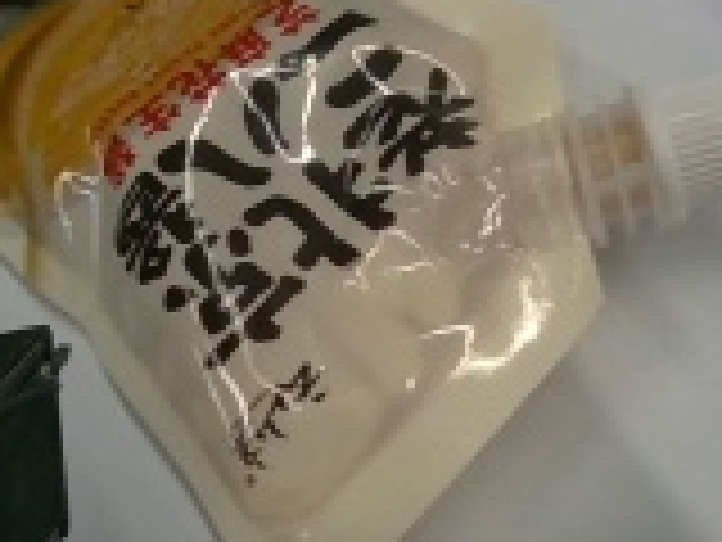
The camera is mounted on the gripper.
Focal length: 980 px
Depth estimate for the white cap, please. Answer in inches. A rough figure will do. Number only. 6
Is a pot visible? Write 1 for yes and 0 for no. 0
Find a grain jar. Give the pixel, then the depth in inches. Not in frame
